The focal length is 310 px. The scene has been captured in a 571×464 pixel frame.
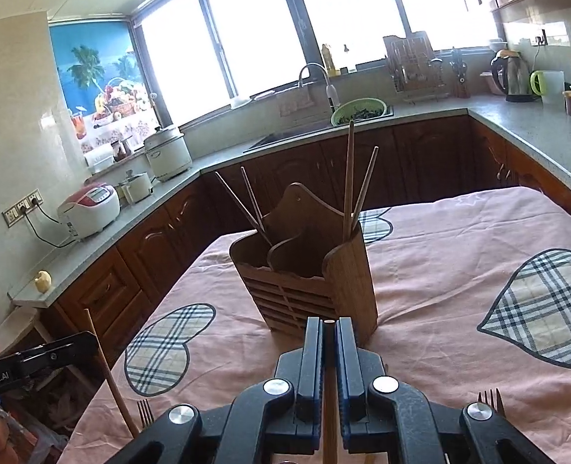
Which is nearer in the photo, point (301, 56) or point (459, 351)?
point (459, 351)

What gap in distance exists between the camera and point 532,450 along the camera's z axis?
0.04m

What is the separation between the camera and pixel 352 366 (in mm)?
83

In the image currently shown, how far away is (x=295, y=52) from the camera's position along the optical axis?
187.5 cm

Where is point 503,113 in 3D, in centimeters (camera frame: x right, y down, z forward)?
(79.2, -46.1, 87.5)

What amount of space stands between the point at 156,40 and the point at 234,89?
86.3cm

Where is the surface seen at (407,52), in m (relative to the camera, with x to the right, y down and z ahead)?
(0.659, -1.046, 1.445)

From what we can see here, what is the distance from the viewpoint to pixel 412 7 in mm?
1518

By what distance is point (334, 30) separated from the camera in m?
1.74

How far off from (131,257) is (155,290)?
0.631ft

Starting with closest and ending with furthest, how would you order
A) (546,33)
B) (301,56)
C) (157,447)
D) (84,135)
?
(157,447) → (546,33) → (84,135) → (301,56)

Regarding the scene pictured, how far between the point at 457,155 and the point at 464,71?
613 mm

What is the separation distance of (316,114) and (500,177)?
4.190 feet

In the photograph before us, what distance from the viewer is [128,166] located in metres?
1.76

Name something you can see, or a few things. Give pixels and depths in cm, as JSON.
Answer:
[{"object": "wooden utensil holder", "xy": [309, 283], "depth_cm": 28.4}]

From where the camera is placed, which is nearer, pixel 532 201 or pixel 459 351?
pixel 459 351

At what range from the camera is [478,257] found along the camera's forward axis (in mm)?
364

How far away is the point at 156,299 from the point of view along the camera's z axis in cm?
127.7
